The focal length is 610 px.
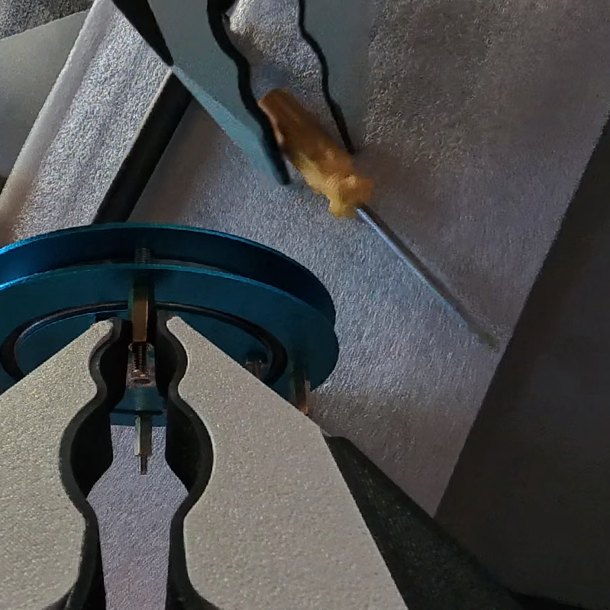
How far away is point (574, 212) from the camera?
0.233 meters

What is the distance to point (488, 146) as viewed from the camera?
25.0cm

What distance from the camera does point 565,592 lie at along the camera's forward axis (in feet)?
0.621

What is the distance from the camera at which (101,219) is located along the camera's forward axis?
0.286m

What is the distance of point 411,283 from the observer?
239 millimetres

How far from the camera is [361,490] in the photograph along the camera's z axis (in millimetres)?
88

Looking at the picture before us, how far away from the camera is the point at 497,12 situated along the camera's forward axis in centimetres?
27.1
